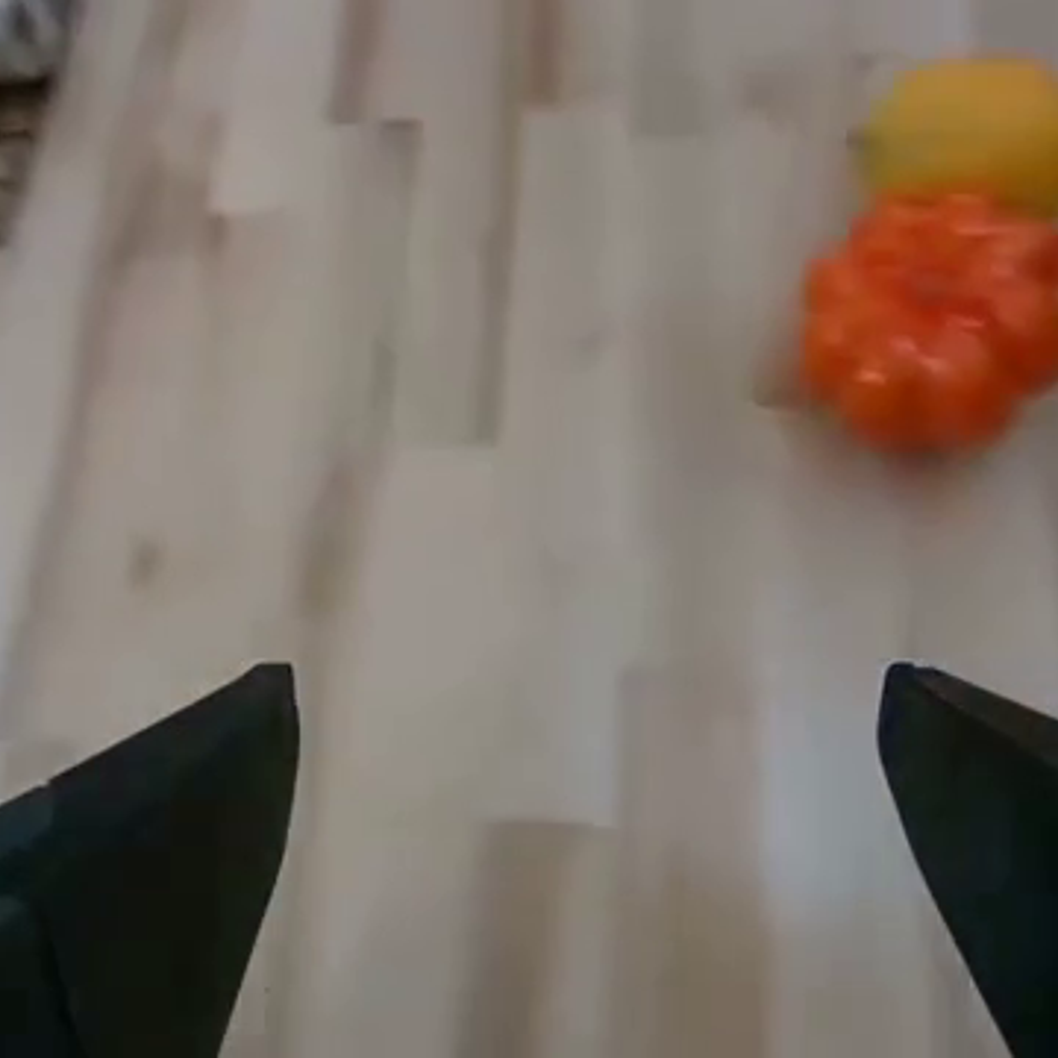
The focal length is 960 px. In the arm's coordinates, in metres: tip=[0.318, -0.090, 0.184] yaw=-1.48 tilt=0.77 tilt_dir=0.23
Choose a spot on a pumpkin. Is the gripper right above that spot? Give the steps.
Pumpkin: at (941, 318)
Going straight down, the gripper lands at: (630, 856)
Gap right in the image ≈ 0.096 m
Gap up in the image ≈ 0.136 m
Image right, in the arm's axes = (cos(yaw), sin(yaw)) = (cos(-1.48), sin(-1.48)) = (0.091, -0.996)
Image up, in the arm's axes = (-sin(yaw), cos(yaw)) = (0.996, 0.091)
Move = gap right · image right + gap up · image up = 0.096 · (0.091, -0.996) + 0.136 · (0.996, 0.091) = (0.144, -0.083) m
Target = tip + move = (0.318, -0.090) + (0.144, -0.083) = (0.462, -0.173) m
Distance to move = √(0.144² + (-0.083)²) = 0.166 m
Lined up (within 0.02 m)? 0.166 ≥ 0.02, so no
